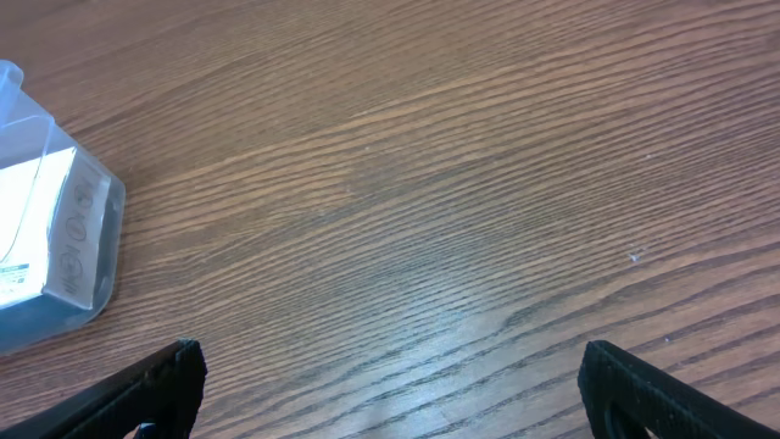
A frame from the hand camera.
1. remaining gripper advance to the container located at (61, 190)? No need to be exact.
143 mm
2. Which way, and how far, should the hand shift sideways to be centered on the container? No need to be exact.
left: 193 mm
